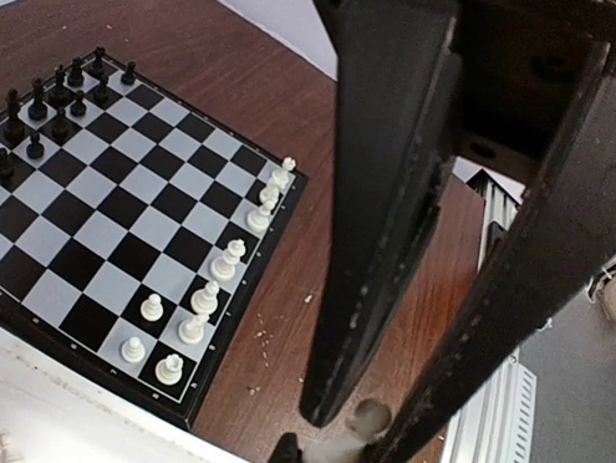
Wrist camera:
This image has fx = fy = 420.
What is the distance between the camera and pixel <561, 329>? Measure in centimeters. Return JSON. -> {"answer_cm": 54.5}
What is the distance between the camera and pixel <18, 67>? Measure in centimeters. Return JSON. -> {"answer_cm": 35.0}
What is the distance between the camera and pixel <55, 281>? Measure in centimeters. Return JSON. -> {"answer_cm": 25.5}
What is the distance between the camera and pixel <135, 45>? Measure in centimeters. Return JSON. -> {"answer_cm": 45.3}
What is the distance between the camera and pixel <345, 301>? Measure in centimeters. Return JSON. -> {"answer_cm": 6.9}
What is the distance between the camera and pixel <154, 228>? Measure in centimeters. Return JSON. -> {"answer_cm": 31.8}
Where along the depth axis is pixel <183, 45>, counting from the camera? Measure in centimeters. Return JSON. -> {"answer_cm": 49.5}
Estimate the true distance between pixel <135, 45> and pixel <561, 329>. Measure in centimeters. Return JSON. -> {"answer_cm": 71.3}
